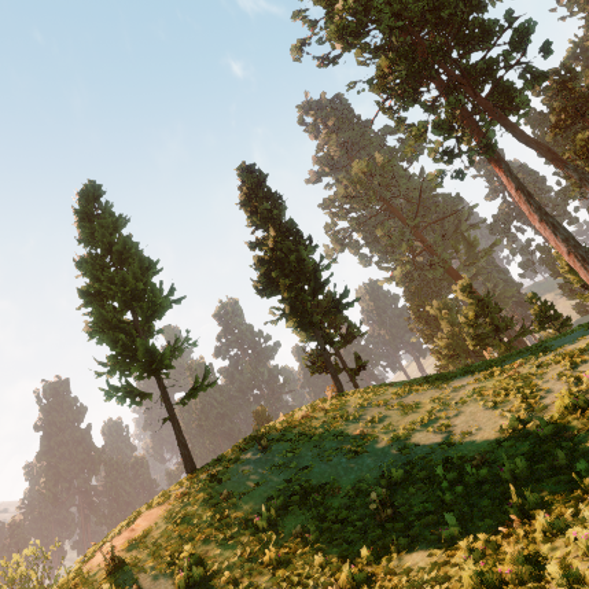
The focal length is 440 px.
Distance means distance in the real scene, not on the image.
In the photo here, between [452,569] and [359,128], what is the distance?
7165 cm

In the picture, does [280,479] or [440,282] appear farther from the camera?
[440,282]

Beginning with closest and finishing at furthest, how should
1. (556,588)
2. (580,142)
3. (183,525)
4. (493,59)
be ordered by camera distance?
1. (556,588)
2. (183,525)
3. (493,59)
4. (580,142)

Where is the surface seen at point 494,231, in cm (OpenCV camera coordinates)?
(3351, -1127, 7888)

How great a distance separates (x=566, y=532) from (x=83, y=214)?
2321 centimetres

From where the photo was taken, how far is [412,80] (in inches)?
1158

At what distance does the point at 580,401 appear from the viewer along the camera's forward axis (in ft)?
37.6

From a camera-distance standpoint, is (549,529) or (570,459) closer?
(549,529)

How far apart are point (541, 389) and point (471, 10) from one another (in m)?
28.1

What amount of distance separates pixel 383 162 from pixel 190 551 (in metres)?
57.1

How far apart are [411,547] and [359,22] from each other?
1241 inches

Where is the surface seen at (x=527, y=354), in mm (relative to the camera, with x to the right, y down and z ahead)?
(8558, 2129, 17897)

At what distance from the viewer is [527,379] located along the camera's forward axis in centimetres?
1501

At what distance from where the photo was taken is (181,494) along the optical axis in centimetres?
1591

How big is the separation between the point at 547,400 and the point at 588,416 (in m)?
2.16

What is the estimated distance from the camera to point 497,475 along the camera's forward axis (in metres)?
10.8

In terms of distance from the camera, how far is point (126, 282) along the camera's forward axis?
66.3ft

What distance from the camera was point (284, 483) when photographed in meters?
14.5

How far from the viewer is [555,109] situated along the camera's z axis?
145 ft

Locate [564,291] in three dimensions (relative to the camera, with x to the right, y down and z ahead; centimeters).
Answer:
(4007, -95, 7185)

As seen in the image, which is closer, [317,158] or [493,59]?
[493,59]

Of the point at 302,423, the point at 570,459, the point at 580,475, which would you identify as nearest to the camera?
the point at 580,475

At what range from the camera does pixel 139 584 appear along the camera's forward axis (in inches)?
471
